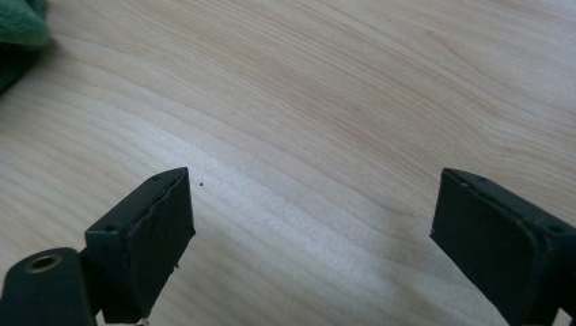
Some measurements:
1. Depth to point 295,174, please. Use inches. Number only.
5
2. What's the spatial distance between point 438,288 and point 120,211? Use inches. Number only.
4
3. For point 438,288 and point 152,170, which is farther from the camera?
point 152,170
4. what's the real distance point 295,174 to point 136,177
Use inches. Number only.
3
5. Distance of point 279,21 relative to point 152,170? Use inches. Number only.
4
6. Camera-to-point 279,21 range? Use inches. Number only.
6
